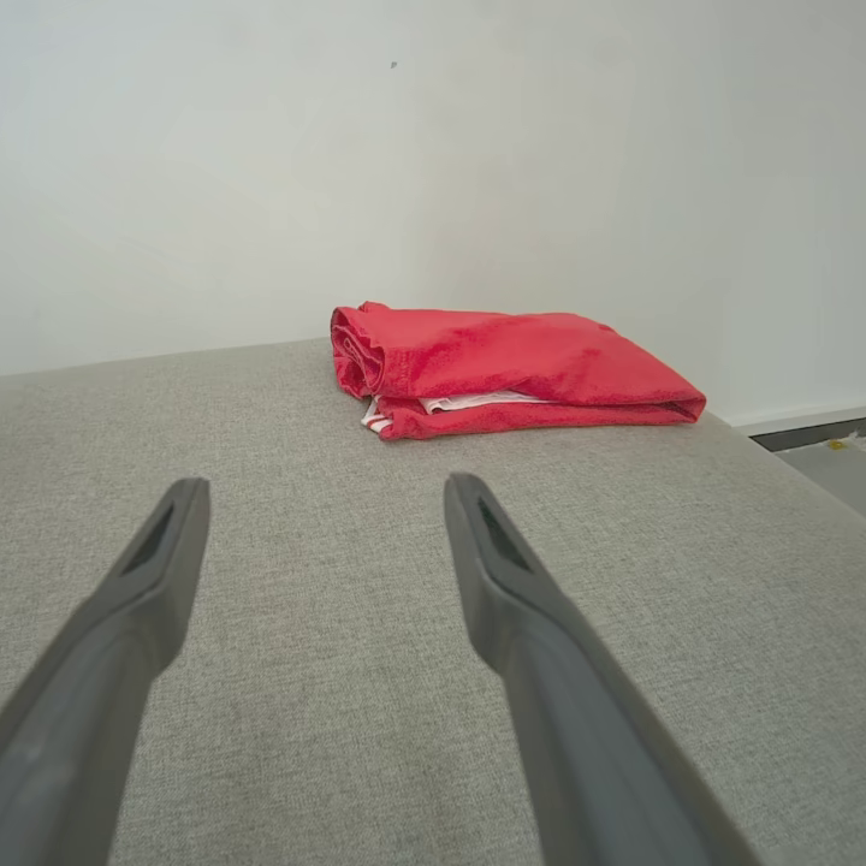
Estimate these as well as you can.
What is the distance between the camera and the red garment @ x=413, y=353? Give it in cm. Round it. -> Roughly 33cm from the viewpoint.
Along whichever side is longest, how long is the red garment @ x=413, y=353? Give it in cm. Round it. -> Somewhere around 21cm.
